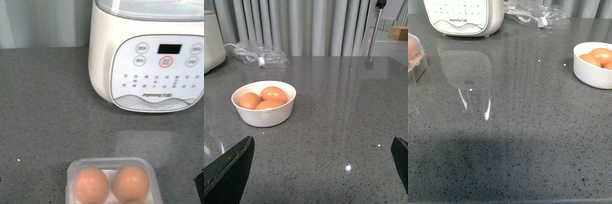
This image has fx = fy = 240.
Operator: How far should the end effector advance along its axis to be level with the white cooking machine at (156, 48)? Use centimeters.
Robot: 25.8 cm
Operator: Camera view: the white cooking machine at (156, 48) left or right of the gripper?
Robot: Right
